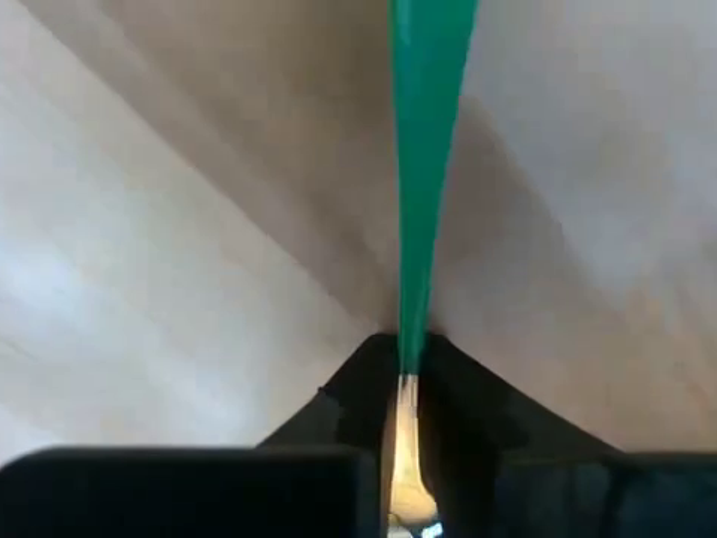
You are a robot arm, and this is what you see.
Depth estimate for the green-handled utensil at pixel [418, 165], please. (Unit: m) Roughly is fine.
0.09 meters.
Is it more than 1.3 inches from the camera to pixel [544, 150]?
Yes.
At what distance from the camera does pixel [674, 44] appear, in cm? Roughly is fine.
7 centimeters.
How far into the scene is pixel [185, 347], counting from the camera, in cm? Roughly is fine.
11 centimeters.
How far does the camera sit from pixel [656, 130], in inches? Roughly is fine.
3 inches.
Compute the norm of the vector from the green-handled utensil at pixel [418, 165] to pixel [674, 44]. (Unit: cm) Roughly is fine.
4 centimeters.
